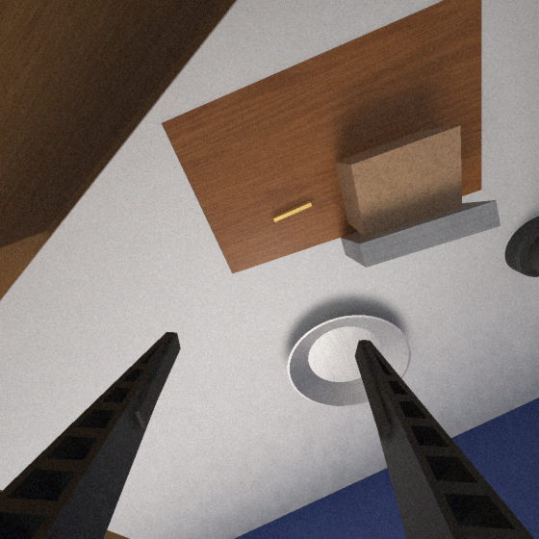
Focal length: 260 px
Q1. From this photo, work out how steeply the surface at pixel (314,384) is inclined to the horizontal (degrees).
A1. 32°

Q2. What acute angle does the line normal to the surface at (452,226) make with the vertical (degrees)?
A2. 15°

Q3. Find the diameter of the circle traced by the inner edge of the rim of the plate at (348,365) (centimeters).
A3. 20.1 centimeters

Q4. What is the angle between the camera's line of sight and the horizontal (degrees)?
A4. 65°

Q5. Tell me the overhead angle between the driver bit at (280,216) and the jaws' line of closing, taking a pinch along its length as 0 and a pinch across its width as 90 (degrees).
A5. 25°

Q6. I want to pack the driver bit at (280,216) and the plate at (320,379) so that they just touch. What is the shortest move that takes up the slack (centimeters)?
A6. 17.0 centimeters

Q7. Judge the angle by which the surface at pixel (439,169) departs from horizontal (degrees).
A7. 0°

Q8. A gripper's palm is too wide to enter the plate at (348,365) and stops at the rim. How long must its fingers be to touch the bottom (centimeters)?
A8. 2.3 centimeters

